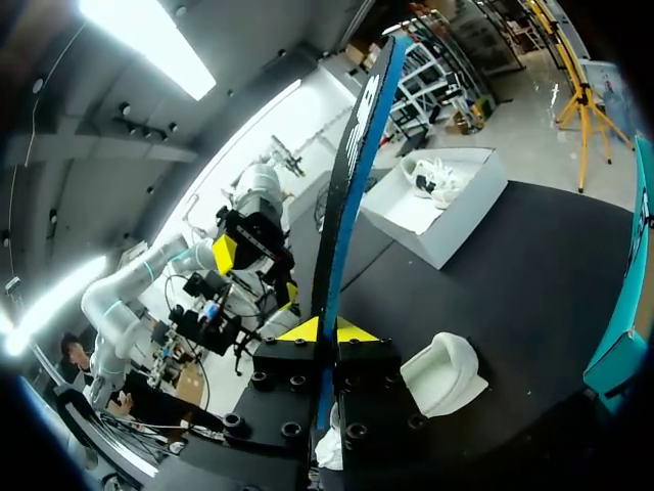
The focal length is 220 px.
Comparing point 478,392 and the insole at 353,174, the smaller distance from the camera belongs to the insole at 353,174.
Comparing point 179,155 and point 276,225, the smaller distance from the camera belongs to point 276,225.
Comparing point 404,82 and point 178,193, the smaller distance from the camera belongs to point 404,82.
Comparing point 299,148 and point 468,233, the smaller distance from the camera belongs to point 468,233.
Going straight from the insole at 353,174 to point 179,155 covers 4.45 m.
